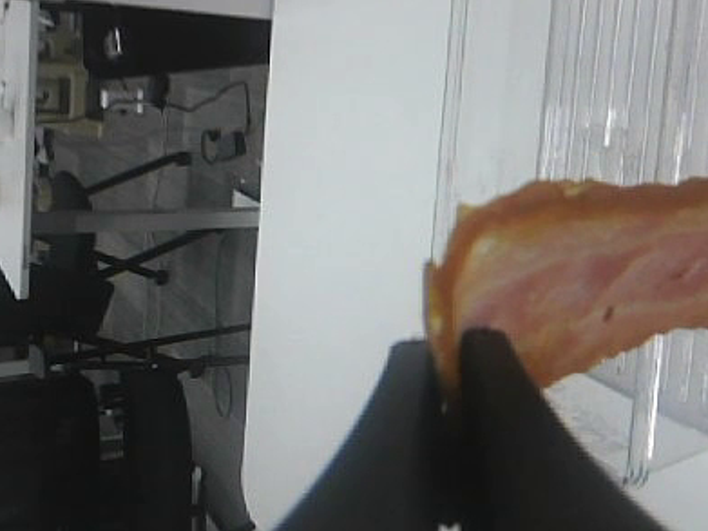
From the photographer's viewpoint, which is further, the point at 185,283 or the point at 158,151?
the point at 158,151

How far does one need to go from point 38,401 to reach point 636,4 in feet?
7.127

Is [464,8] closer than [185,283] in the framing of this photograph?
Yes

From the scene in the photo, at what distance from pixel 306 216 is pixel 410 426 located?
55.6 cm

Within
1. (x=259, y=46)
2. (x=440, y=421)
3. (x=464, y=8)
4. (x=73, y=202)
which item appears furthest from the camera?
(x=73, y=202)

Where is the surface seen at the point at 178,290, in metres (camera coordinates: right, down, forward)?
(-0.600, 0.082, 3.213)

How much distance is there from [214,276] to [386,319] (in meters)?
2.392

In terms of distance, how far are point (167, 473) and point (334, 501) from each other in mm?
2237

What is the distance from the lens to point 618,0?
354 millimetres

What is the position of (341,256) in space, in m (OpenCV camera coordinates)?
(-0.008, -0.006, 0.596)

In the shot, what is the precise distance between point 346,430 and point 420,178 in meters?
0.182

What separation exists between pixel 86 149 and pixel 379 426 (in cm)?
365.3

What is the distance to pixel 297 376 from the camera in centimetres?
66.4

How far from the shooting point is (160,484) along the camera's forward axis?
2224mm

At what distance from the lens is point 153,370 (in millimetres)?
2329

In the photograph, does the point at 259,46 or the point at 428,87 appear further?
the point at 259,46

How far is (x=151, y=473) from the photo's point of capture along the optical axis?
2.248m

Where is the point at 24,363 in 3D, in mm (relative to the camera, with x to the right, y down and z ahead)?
(-897, 260, 2638)

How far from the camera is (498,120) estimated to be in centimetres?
42.9

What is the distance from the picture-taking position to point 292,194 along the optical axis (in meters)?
0.669

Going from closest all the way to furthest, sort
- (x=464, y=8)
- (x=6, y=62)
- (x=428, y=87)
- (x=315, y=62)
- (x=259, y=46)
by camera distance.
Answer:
1. (x=464, y=8)
2. (x=428, y=87)
3. (x=315, y=62)
4. (x=259, y=46)
5. (x=6, y=62)

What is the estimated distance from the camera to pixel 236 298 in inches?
107.40

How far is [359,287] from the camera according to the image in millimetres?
574
